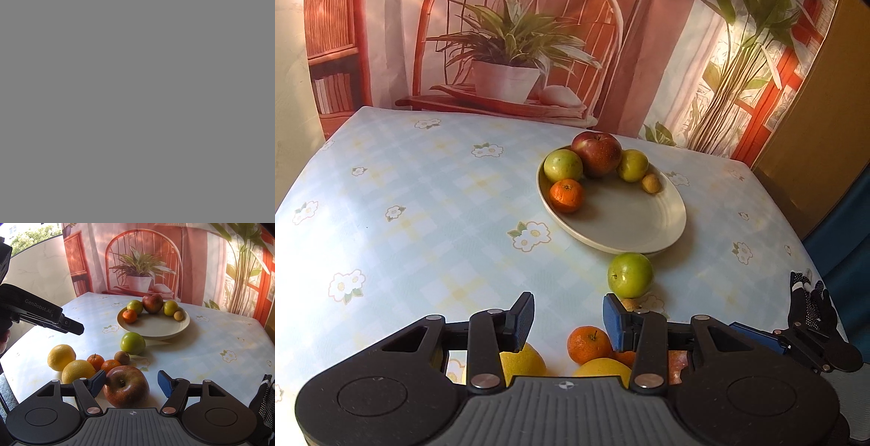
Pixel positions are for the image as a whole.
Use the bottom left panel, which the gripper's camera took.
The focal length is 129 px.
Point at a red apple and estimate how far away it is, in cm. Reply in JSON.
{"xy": [126, 387], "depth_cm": 13.0}
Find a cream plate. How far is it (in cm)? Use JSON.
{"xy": [154, 327], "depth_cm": 32.8}
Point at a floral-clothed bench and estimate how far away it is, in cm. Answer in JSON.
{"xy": [214, 343], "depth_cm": 26.5}
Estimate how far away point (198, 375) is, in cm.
20.7
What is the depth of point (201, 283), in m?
0.476
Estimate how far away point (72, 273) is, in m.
0.736
